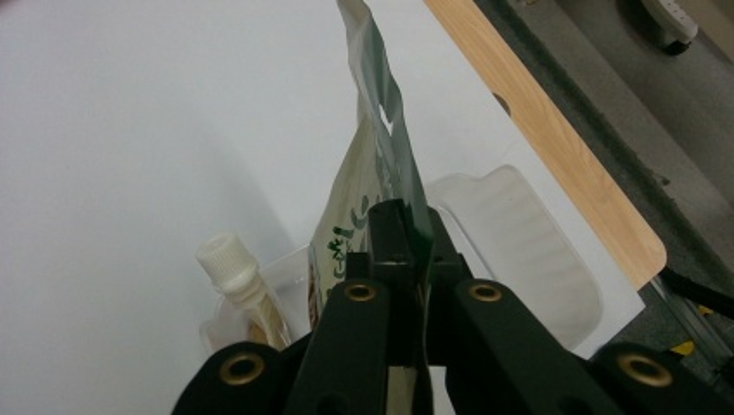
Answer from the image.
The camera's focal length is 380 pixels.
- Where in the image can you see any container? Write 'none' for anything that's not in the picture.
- (528, 260)
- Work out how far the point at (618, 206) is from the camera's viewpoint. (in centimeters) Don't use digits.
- forty-two centimetres
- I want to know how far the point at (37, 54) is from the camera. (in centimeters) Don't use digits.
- thirty-two centimetres
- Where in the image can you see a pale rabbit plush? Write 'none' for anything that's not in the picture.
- none
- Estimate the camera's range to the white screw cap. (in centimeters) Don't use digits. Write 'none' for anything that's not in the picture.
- fourteen centimetres
